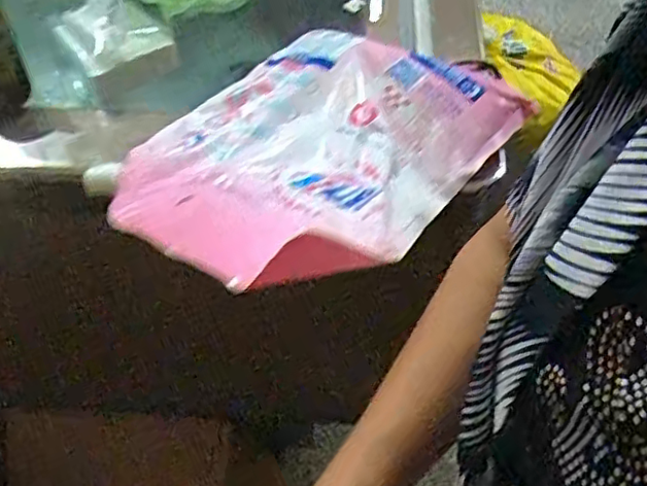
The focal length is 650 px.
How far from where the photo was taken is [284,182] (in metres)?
0.477

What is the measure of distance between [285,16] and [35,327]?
0.511m

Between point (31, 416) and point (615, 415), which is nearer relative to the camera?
point (615, 415)

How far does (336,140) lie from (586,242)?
0.887 feet

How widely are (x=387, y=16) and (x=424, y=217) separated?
37.2cm

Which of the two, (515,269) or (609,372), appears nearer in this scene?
(609,372)

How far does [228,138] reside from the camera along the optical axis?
20.55 inches

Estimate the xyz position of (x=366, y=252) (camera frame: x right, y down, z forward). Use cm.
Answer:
(2.9, 0.7, 43.3)

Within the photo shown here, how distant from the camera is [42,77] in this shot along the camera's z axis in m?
0.645

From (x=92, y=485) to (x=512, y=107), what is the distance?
0.803m

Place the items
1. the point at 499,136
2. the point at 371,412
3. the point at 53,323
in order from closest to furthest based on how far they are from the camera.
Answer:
the point at 371,412 → the point at 499,136 → the point at 53,323

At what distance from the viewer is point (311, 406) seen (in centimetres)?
93.0

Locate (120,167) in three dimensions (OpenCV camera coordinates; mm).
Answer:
(-161, -60, 511)

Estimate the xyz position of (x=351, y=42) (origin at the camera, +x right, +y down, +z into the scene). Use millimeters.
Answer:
(24, -170, 547)

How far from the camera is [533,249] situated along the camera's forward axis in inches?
10.87

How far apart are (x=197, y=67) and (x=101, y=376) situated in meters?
0.445

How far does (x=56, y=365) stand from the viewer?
2.862 feet

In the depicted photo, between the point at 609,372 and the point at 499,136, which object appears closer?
the point at 609,372

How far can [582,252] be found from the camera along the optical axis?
25.5 centimetres

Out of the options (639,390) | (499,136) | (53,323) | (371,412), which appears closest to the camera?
(639,390)

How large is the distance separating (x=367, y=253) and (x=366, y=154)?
92 millimetres

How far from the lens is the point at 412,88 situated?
529 mm

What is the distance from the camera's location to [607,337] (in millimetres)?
247
